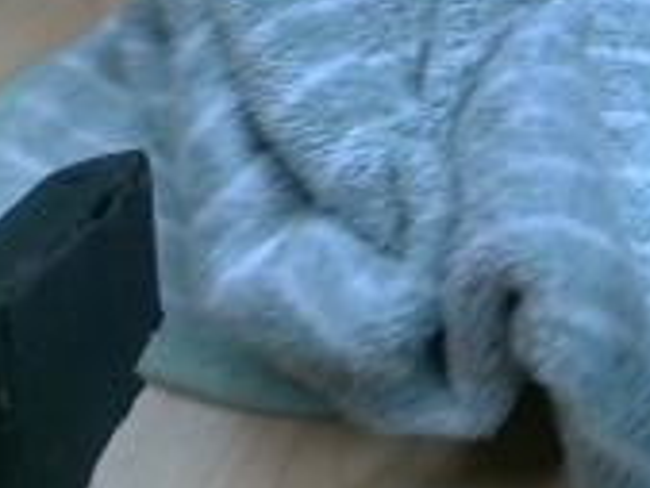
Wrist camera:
Depth reading at the spot at (x=475, y=397)? (in cm) 13.0 cm
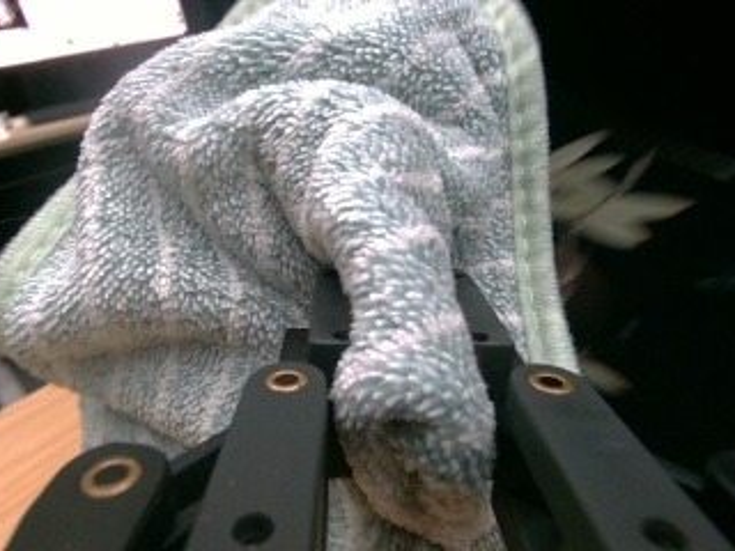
Depth reading at the spot at (x=109, y=21)? (in cm) 146.3 cm
